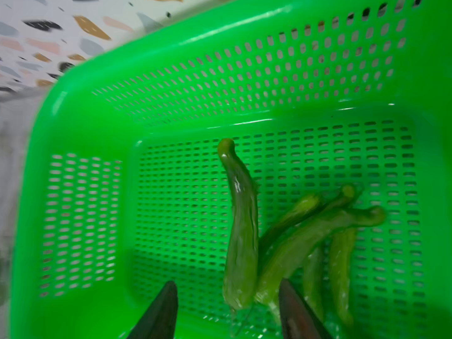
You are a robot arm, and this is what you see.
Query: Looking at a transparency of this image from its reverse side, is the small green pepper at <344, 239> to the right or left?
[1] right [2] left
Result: 2
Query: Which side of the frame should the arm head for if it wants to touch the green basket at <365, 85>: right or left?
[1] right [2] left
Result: 1
